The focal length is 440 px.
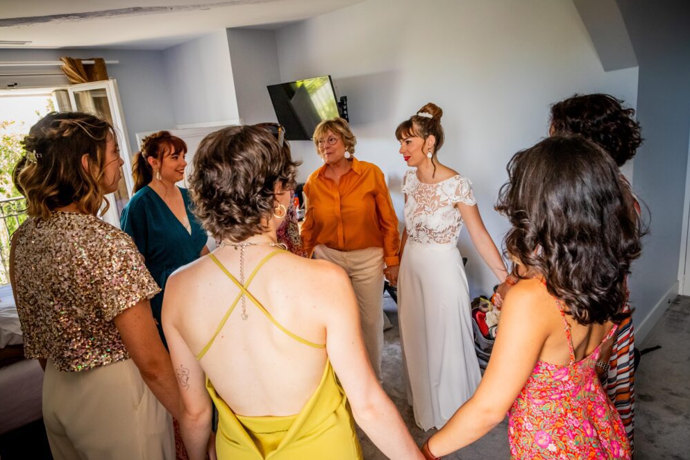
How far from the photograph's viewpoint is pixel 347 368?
1.01 metres

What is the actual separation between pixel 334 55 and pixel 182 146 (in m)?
2.32

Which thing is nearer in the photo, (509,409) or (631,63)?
(509,409)

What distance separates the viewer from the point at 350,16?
388 cm

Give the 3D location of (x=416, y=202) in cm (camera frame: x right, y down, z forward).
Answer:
(38, -15, 233)

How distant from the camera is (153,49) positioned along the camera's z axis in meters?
5.03

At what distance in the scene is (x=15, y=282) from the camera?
4.30ft

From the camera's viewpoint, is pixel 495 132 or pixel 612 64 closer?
pixel 612 64

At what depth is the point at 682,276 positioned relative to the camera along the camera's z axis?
3535 millimetres

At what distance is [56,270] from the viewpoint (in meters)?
1.18

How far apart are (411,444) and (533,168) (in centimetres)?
73

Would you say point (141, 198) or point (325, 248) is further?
point (325, 248)

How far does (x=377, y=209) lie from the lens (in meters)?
2.65

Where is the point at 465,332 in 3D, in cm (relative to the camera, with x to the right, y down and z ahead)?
(64, 54, 230)

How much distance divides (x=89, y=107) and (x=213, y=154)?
4.45 metres

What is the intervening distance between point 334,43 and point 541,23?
193 centimetres

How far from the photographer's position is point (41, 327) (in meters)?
1.27

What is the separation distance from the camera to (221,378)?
3.46 ft

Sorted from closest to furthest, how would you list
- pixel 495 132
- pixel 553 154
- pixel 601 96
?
pixel 553 154, pixel 601 96, pixel 495 132

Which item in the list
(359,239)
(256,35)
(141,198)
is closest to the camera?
(141,198)

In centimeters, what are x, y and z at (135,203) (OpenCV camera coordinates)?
(-100, -13, 208)

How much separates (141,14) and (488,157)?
248cm

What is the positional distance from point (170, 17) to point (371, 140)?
1.89 metres
